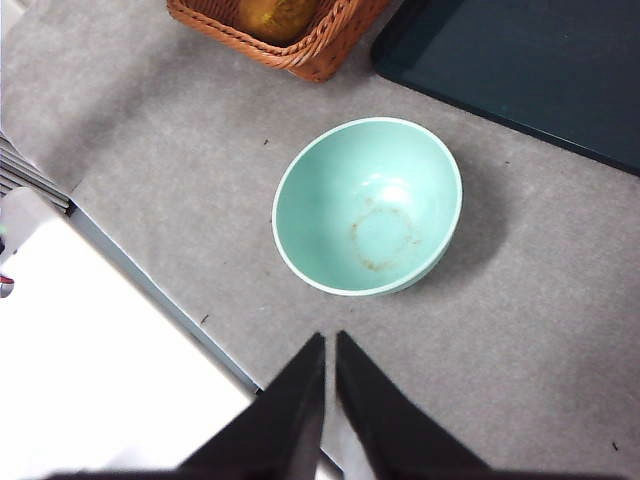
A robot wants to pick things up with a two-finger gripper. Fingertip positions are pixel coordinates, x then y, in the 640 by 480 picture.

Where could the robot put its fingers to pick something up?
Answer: [[387, 206], [437, 124]]

